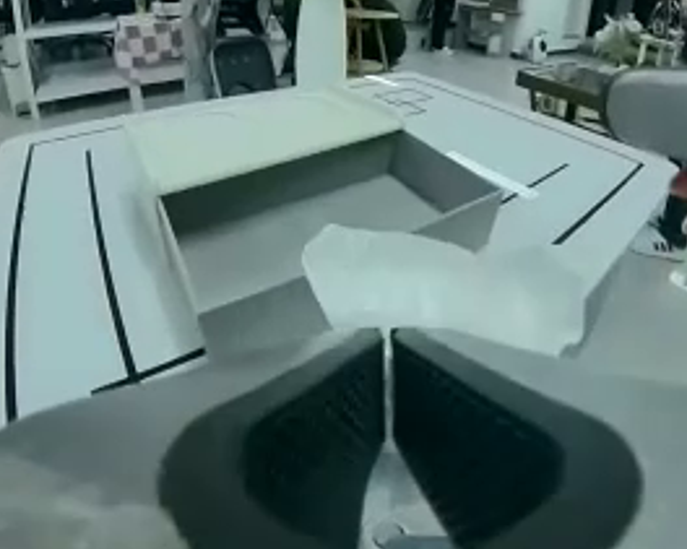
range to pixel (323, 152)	0.33 metres
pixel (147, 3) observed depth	1.62 metres
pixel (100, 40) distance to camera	2.58 metres
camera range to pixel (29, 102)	2.18 metres
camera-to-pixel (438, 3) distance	3.56 metres
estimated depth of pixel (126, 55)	1.49 metres
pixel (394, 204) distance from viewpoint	0.37 metres
